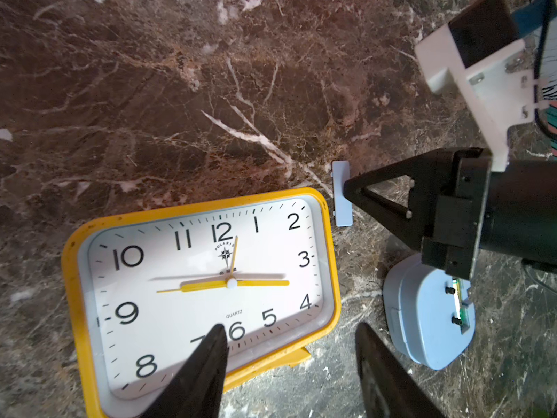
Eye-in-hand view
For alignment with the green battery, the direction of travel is right.
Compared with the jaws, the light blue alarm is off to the right.
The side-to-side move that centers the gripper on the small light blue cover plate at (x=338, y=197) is 48 millimeters to the right.
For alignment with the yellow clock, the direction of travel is left.
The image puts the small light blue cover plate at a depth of 224 millimeters.
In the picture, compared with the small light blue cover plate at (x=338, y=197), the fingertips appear lower.
